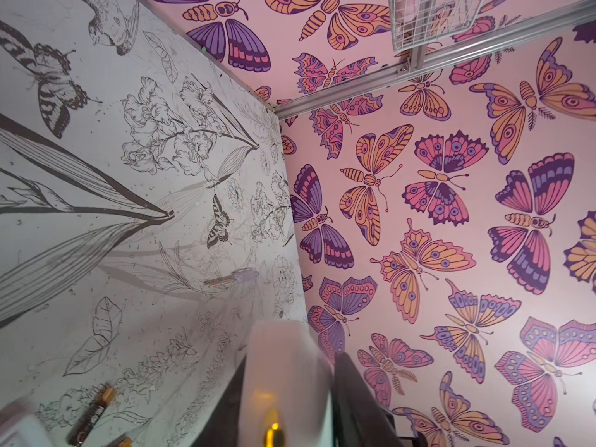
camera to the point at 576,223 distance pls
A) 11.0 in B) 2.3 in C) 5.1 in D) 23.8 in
D
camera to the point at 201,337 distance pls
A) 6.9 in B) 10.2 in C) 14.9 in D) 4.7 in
C
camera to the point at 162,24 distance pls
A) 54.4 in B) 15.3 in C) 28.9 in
B
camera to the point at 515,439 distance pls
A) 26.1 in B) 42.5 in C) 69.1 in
A
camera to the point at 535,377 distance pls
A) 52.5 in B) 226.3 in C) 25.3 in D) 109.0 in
C
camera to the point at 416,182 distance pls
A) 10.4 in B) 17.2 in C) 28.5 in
C
